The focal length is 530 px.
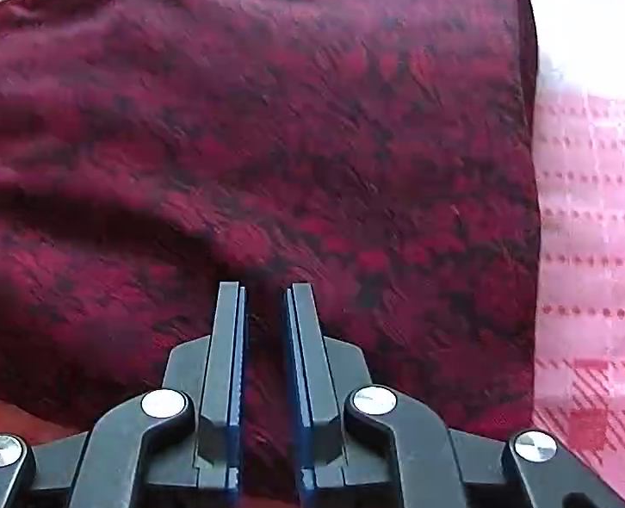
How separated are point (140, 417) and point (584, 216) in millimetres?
166

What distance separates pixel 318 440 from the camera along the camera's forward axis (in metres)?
0.078

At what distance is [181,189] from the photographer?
16.1cm

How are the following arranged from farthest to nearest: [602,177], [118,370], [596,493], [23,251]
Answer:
[602,177] > [23,251] > [118,370] > [596,493]

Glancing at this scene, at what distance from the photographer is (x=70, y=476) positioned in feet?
0.225

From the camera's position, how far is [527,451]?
0.238ft

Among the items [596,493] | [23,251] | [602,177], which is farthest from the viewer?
[602,177]

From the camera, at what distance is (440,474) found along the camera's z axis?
6.9cm

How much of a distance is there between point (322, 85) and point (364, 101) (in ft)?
0.053

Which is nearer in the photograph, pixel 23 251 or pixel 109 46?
pixel 23 251

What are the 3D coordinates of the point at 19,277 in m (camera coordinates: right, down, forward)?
(-0.094, 0.011, 0.154)

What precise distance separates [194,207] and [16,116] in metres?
0.111

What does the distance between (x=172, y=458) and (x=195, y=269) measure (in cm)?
7.9

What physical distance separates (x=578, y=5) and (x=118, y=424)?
307 mm

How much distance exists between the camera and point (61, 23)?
0.242m

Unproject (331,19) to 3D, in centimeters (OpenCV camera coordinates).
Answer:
(0.8, -8.7, 18.4)

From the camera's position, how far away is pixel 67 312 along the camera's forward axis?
0.146m

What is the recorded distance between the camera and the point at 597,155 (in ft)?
0.630

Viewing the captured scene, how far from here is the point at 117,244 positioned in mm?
159

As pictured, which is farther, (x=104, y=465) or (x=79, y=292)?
(x=79, y=292)

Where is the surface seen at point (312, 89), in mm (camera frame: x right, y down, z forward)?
(1, -54, 169)

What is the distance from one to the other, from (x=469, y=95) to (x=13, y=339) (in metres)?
0.165
